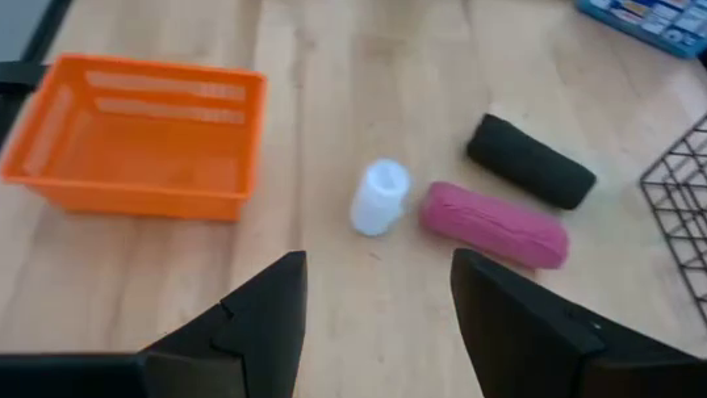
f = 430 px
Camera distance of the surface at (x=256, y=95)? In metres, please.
0.316
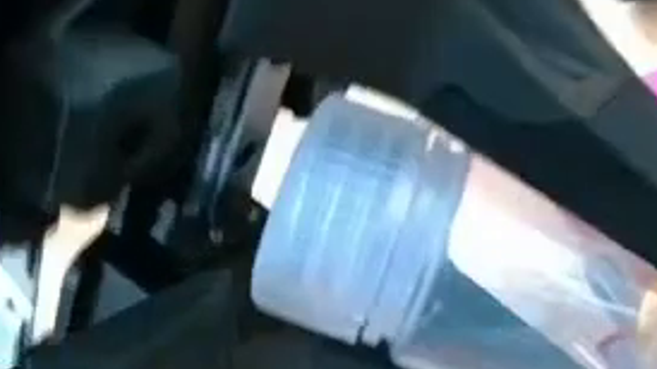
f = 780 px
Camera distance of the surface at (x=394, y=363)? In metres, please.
0.101
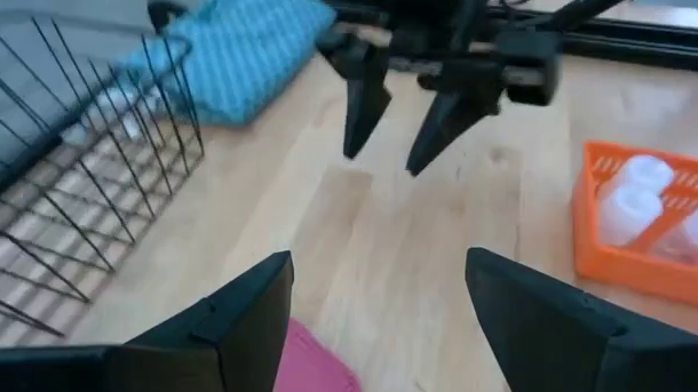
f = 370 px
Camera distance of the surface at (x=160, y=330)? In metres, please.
0.061
